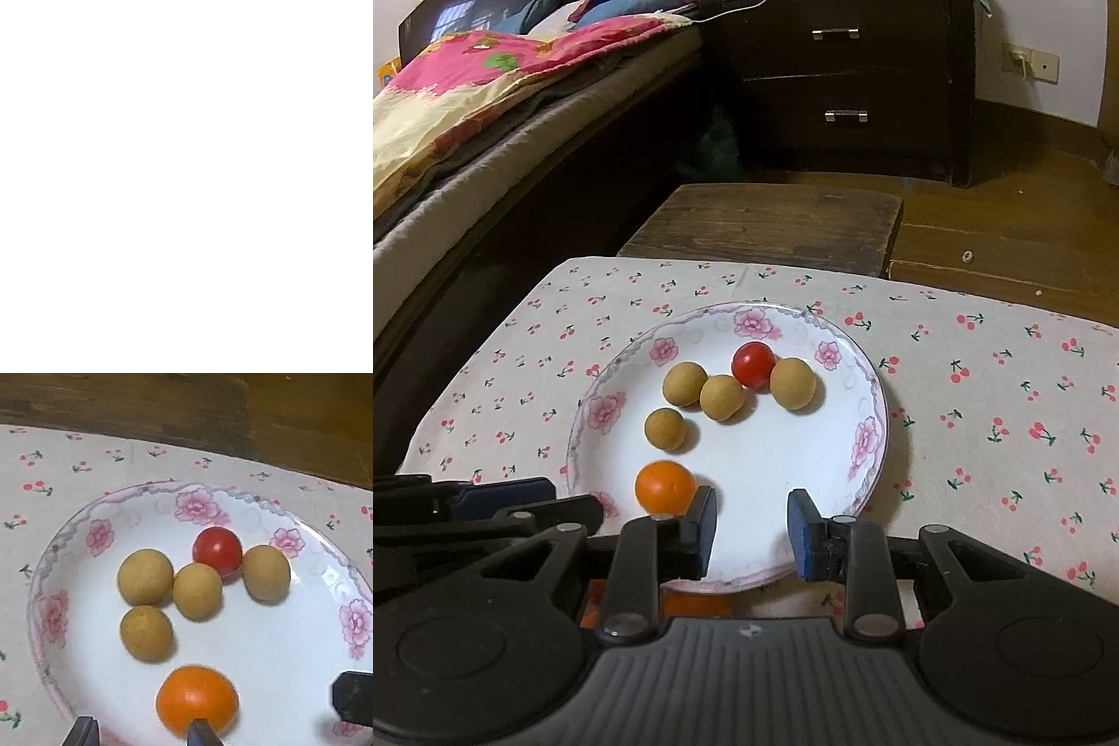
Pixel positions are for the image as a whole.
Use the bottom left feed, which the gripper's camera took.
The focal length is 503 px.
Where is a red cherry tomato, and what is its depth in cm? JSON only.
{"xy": [216, 551], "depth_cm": 26.7}
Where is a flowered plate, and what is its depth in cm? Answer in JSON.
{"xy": [41, 625], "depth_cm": 21.8}
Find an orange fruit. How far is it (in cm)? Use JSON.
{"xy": [199, 697], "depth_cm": 21.3}
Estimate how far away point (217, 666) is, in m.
0.252
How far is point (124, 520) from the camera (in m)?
0.273
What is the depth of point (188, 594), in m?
0.253
